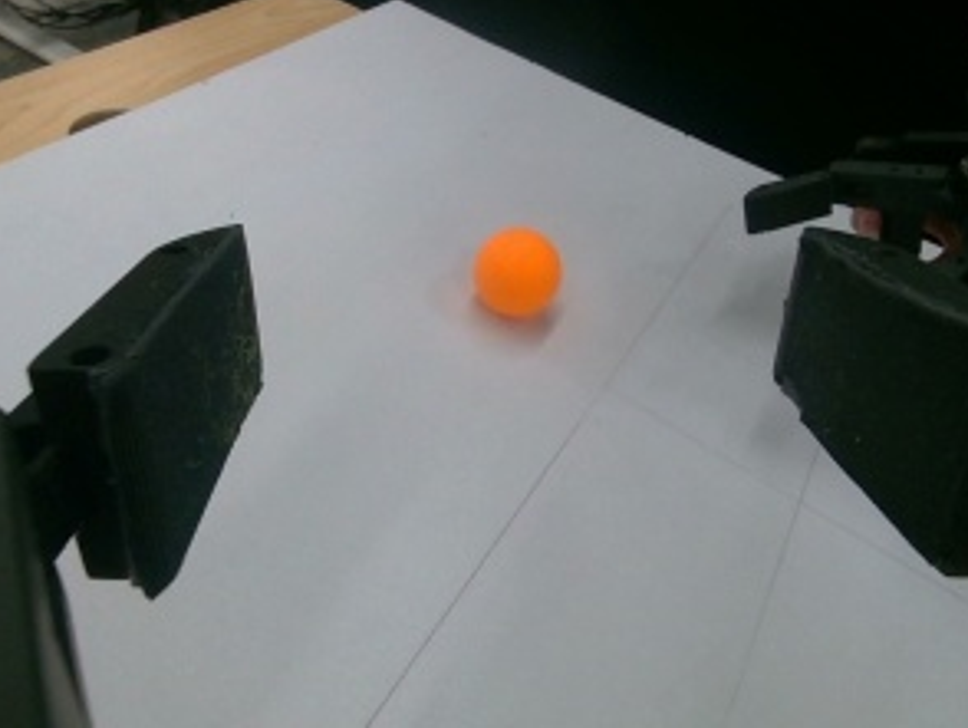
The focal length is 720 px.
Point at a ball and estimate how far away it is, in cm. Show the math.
Pixel: (518, 271)
Edge pixels: (518, 228), (518, 317)
Span in the image = 317 - 228 = 89 px
True span ≈ 3.9 cm
Depth = focal length · true span / span in the image = 720 · 3.9 / 89 = 31.6 cm
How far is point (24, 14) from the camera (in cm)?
174.5
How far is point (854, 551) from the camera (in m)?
0.281
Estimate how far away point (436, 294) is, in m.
0.338
